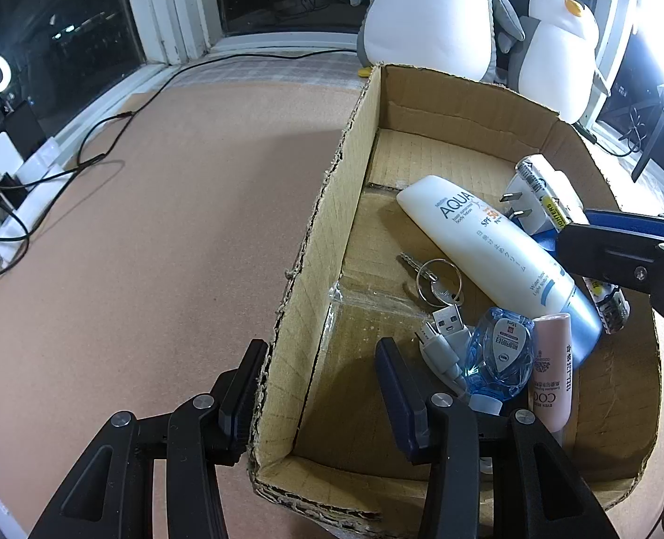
From where this photo was taken, how far away is point (559, 326)? Answer in centimetres. Roughly is fine.
That's 9 centimetres.
More than 9.8 centimetres between the camera and the sunscreen tube at (483, 237)? (yes/no)
Yes.
How far back from the lens is point (484, 79)? Answer in centimetres. Roughly is fine.
About 26 centimetres.
Find the distance between point (247, 510) and the camera. Answer in centimetres. Roughly is fine.
Depth: 9 centimetres.
Would you say point (186, 201) is behind point (475, 414), depth-wise, from the camera's view? (yes/no)
Yes.
Of point (466, 407) and point (327, 241), which has the smaller depth?
I'd say point (466, 407).
